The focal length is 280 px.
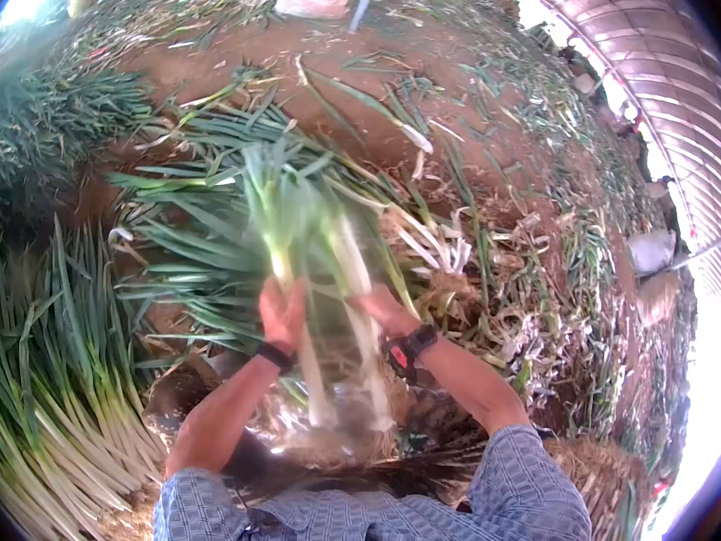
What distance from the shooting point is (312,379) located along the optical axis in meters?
0.390

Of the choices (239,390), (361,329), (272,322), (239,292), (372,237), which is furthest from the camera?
(372,237)

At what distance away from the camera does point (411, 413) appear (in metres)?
0.661

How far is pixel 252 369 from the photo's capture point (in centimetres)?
33.7

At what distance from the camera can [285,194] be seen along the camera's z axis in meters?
0.516

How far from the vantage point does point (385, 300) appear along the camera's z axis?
49.0 cm

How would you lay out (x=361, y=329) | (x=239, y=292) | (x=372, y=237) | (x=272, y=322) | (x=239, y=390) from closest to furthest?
(x=239, y=390), (x=272, y=322), (x=361, y=329), (x=239, y=292), (x=372, y=237)

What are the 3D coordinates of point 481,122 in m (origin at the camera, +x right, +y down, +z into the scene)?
(0.729, -0.859, 1.351)

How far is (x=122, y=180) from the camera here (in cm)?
69.6

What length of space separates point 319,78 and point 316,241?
978 millimetres

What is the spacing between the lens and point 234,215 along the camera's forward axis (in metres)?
0.780

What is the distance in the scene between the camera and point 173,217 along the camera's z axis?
2.410 ft

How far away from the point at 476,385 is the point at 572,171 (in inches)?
86.77

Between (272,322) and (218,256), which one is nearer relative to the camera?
(272,322)

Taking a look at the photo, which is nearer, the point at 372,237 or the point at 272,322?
the point at 272,322

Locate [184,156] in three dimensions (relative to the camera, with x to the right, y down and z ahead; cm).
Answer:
(-64.7, -41.6, 80.6)

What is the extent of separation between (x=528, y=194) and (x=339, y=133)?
1067 mm

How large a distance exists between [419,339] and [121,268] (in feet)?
2.978

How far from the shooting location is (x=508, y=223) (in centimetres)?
114.3

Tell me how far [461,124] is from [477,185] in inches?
16.09

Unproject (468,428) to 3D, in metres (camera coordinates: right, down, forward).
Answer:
(0.232, 0.335, 0.485)

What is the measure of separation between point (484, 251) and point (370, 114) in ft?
2.512

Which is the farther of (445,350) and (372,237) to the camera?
(372,237)
